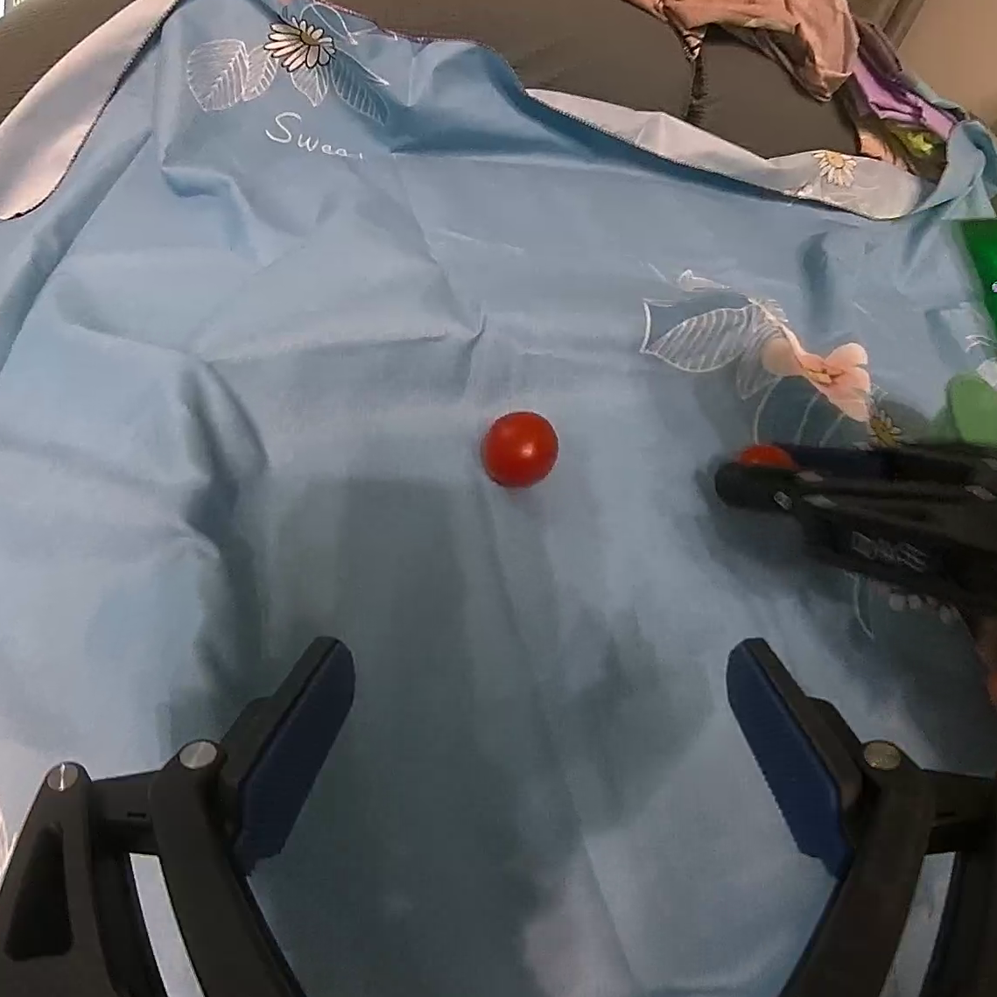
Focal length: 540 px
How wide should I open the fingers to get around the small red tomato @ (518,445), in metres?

0.028 metres

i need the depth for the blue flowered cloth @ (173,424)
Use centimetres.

13.6 centimetres

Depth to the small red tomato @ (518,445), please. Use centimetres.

18.9 centimetres

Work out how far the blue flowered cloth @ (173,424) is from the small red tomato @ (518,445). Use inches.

4.6 inches

